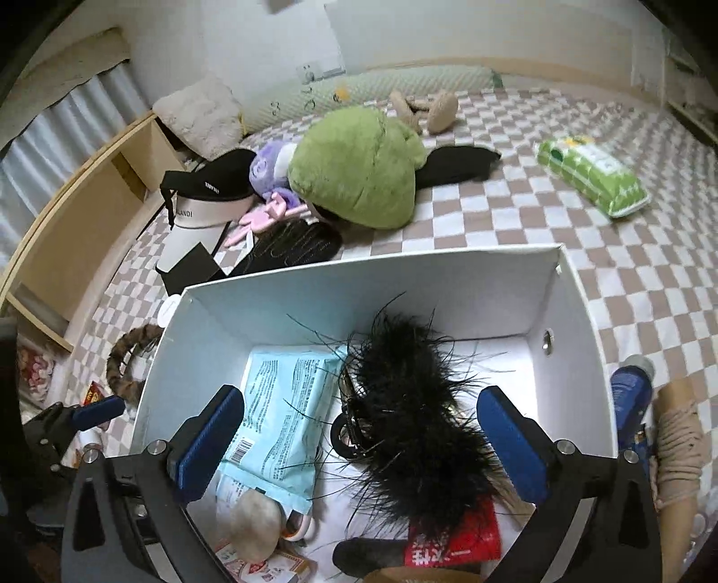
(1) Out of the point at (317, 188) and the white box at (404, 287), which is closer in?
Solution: Looks like the white box at (404, 287).
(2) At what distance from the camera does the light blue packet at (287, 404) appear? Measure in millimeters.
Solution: Around 226 mm.
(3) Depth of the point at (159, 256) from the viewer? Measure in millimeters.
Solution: 509 mm from the camera.
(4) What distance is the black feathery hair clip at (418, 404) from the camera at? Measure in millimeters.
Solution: The camera is 178 mm from the black feathery hair clip at (418, 404).
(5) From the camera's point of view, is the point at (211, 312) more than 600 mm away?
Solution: No.
